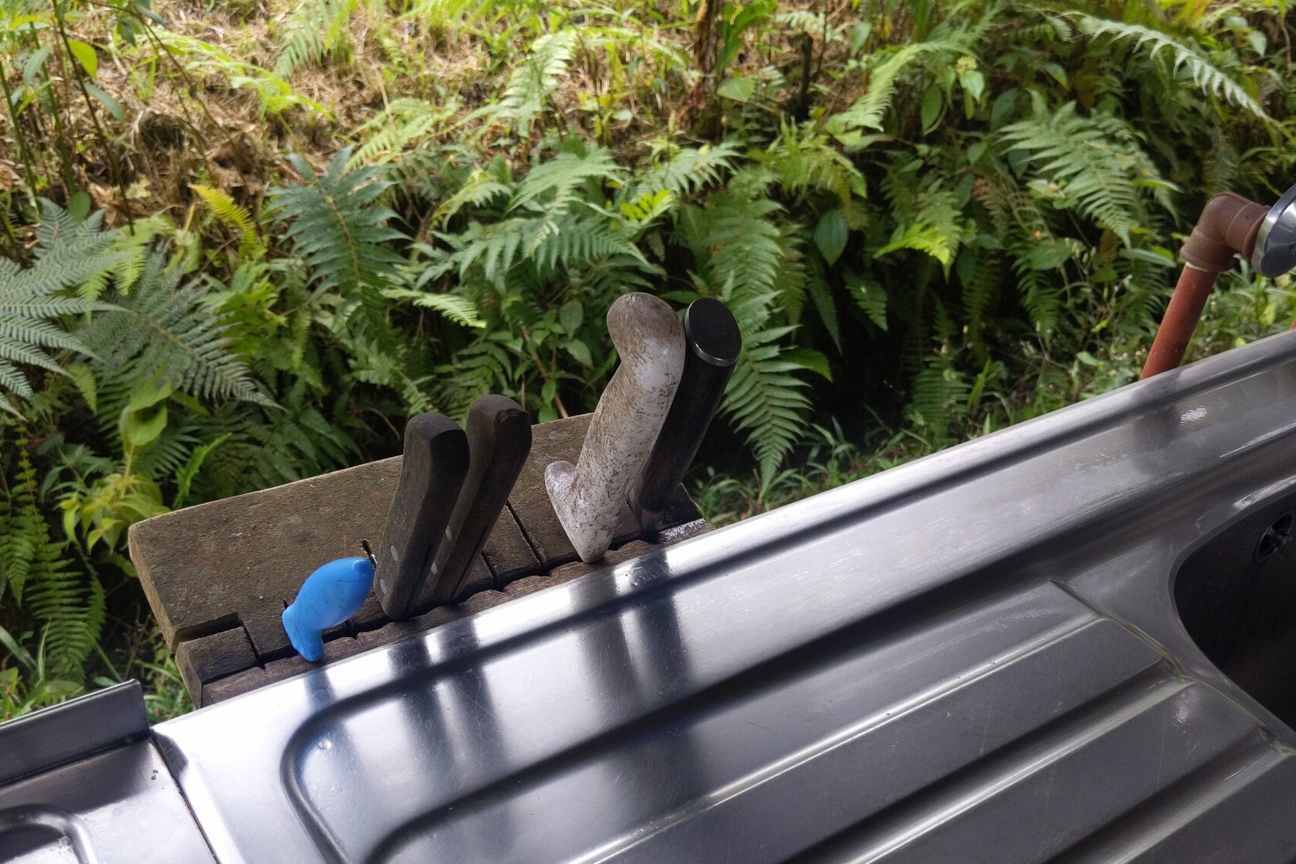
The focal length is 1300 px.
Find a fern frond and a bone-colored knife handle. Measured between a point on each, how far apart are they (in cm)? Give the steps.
Fern frond: at (1178, 57), depth ≈ 165.4 cm
Bone-colored knife handle: at (620, 423), depth ≈ 59.7 cm
Gap in the image plane ≈ 89.8 cm
Depth gap = 165.4 - 59.7 = 105.7 cm
Straight-line distance = √(gap in the image plane² + depth gap²) = √(89.8² + 105.7²) = 138.7 cm
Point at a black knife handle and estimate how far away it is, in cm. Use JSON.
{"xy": [690, 406], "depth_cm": 58.5}
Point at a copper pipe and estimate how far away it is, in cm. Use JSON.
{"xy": [1203, 273], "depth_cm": 79.5}
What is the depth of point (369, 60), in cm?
181.0
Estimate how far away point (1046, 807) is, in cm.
56.4
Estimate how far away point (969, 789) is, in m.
0.570
